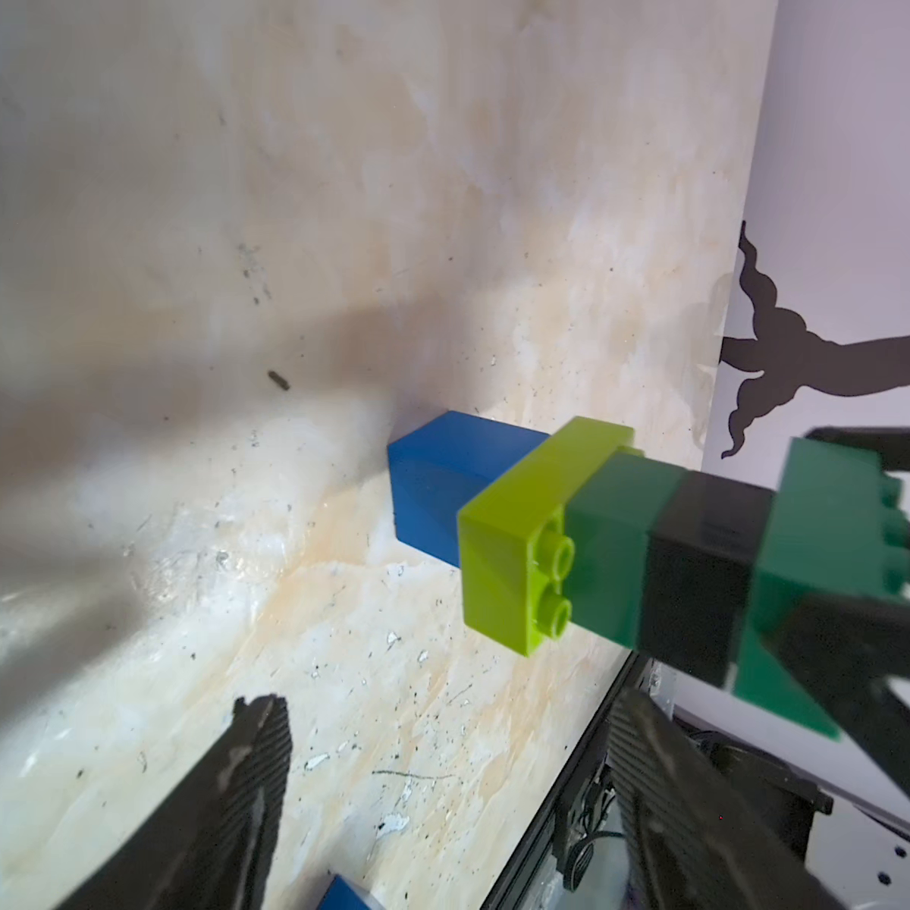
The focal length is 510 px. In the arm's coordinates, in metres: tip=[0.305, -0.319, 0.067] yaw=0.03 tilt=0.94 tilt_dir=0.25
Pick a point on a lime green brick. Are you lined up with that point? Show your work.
Lime green brick: pixel (517, 551)
Going straight down, the gripper lands at: (269, 614)
Gap right in the picture ≈ 0.026 m
Gap up in the picture ≈ 0.023 m
Picture right, in the arm's axes = (cos(yaw), sin(yaw)) = (cos(0.03), sin(0.03)) = (1.000, 0.030)
Picture up, in the arm's axes = (-sin(yaw), cos(yaw)) = (-0.030, 1.000)
Move = gap right · picture right + gap up · picture up = 0.026 · (1.000, 0.030) + 0.023 · (-0.030, 1.000) = (0.025, 0.024) m
Target = tip + move = (0.305, -0.319) + (0.025, 0.024) = (0.330, -0.295) m
Distance to move = √(0.025² + 0.024²) = 0.035 m
Lined up (within 0.02 m)? 0.035 ≥ 0.02, so no
